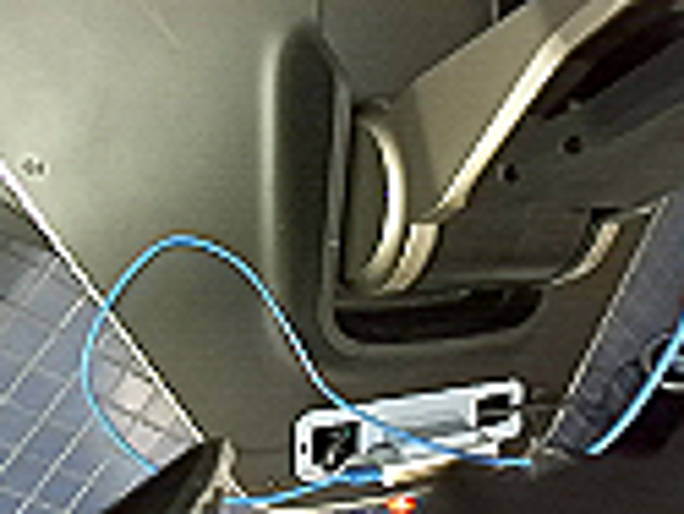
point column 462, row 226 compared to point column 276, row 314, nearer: point column 462, row 226
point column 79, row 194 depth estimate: 28.4 centimetres
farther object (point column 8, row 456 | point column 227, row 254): point column 8, row 456
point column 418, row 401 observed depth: 40.9 centimetres
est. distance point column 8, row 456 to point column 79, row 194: 51.2 centimetres
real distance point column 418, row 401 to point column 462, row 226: 17.8 centimetres
